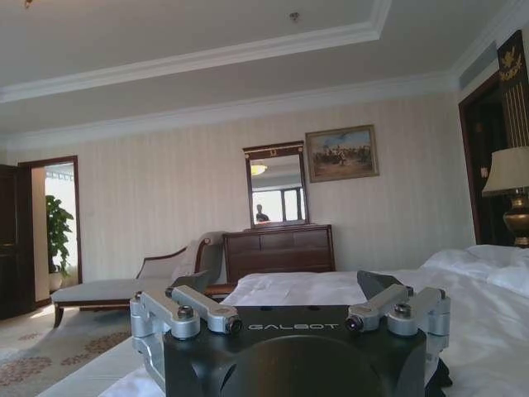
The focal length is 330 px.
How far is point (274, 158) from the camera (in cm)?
384.8
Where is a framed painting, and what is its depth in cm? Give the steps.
Location: (342, 153)
Opposite edges: (307, 157), (375, 150)
Apparent span = √((375 − 307)² + (157 − 150)²) = 68 px
Physical span ≈ 77.6 cm
Distance = focal length × physical span ÷ apparent span = 330 × 77.6 ÷ 68 = 376.6 cm
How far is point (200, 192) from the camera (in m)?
4.007
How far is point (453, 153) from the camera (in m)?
3.572
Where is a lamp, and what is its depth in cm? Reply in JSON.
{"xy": [509, 169], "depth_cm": 225.6}
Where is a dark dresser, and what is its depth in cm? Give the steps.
Location: (289, 248)
Opposite edges: (225, 258), (332, 244)
Apparent span = √((332 − 225)² + (258 − 244)²) = 108 px
Physical span ≈ 111.3 cm
Distance = focal length × physical span ÷ apparent span = 330 × 111.3 ÷ 108 = 340.1 cm
